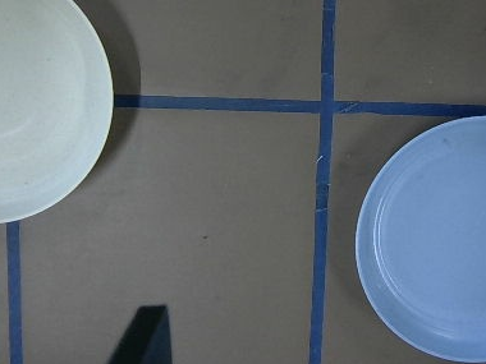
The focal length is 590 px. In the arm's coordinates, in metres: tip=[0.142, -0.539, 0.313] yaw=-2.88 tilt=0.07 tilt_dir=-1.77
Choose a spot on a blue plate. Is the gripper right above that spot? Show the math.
Blue plate: pixel (484, 222)
Going straight down, the gripper lands at: (307, 155)
Offset right in the image ≈ 0.144 m
Offset up in the image ≈ -0.060 m
Image right, in the arm's axes = (cos(yaw), sin(yaw)) = (cos(-2.88), sin(-2.88)) = (-0.966, -0.259)
Image up, in the arm's axes = (-sin(yaw), cos(yaw)) = (0.259, -0.966)
Move = offset right * image right + offset up * image up = 0.144 * (-0.966, -0.259) + (-0.060) * (0.259, -0.966) = (-0.155, 0.021) m
Target = tip + move = (0.142, -0.539) + (-0.155, 0.021) = (-0.013, -0.518) m
Length of the move = sqrt((-0.155)^2 + 0.021^2) = 0.156 m
Lined up (within 0.02 m)? 0.156 >= 0.02, so no
